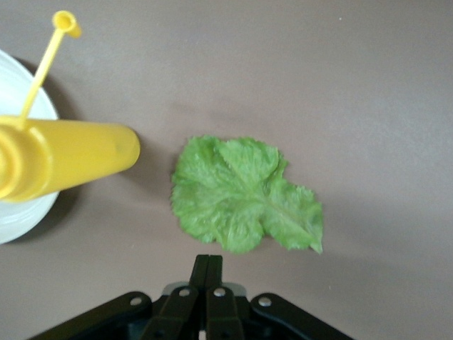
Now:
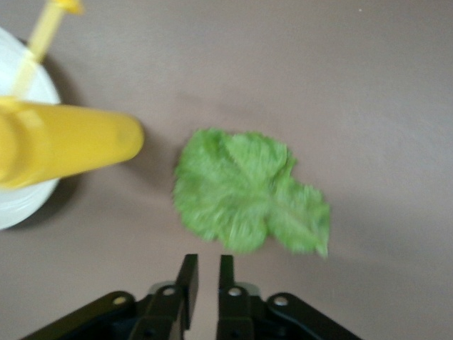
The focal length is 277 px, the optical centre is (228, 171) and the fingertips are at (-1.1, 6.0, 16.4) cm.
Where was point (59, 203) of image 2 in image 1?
[60, 214]
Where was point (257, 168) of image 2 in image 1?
[251, 172]
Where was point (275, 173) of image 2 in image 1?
[268, 176]
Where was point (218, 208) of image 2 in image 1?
[215, 212]
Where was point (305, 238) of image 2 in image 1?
[300, 236]
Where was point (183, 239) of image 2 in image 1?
[183, 243]
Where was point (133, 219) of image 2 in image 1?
[133, 227]
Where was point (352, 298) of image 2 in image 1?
[348, 295]
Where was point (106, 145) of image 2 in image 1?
[105, 156]
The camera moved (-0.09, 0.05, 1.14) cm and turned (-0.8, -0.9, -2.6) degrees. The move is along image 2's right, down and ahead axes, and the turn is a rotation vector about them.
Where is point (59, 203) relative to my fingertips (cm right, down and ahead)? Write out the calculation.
In image 1: (60, 214)
Lens distortion: small
Without the rotation = (60, 214) rotated by (0.8, 0.9, 2.6) degrees = (65, 202)
Parallax in x = 65 - 59 = 6 px, too small to triangulate
Depth ~ 29.3 cm
Right of the camera ~ -18.1 cm
Down from the camera ~ 3.4 cm
Offset = (right, down, depth) - fingertips = (-18.1, 3.4, 29.3) - (-1.1, 6.0, 16.4) = (-17.0, -2.6, 12.9) cm
Between the fingers? no
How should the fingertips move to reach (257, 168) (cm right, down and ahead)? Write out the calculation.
In image 1: (251, 172)
Lens distortion: small
Without the rotation = (251, 172) rotated by (0.8, 0.9, 2.6) degrees = (255, 169)
Parallax in x = 255 - 257 = -2 px, too small to triangulate
Depth ~ 26.2 cm
Right of the camera = (x - centre x) * depth / focal length = (257 - 228) * 26.2 / 277 = 2.7 cm
Down from the camera = (y - centre y) * depth / focal length = (168 - 171) * 26.2 / 277 = -0.3 cm
Offset = (right, down, depth) - fingertips = (2.7, -0.3, 26.2) - (-1.1, 6.0, 16.4) = (3.8, -6.3, 9.8) cm
Between the fingers? no
